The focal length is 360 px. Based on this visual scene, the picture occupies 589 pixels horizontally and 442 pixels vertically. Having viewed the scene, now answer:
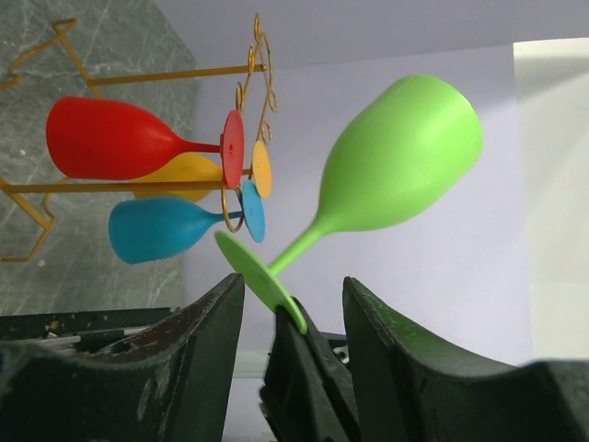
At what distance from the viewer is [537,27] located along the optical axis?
2.901 ft

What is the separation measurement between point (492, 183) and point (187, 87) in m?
0.854

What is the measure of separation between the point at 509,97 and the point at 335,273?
0.645 meters

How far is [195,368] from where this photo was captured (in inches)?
3.17

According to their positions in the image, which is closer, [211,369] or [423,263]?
[211,369]

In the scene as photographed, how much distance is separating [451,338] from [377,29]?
0.791 metres

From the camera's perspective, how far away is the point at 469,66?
3.133 feet

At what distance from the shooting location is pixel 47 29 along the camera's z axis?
0.546m

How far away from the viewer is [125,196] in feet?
2.357

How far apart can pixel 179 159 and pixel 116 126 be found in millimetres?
128

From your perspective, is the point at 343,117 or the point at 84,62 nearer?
the point at 84,62

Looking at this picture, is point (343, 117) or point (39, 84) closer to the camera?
point (39, 84)

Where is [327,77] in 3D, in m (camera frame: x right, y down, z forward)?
(0.095, -0.413, 1.019)

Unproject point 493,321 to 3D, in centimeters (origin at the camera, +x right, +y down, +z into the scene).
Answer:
(49.2, 24.2, 87.7)

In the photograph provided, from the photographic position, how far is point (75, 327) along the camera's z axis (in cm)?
59.9

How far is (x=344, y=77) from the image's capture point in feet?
3.312

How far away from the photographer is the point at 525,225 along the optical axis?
0.894 m

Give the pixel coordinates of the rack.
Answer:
(165, 73)
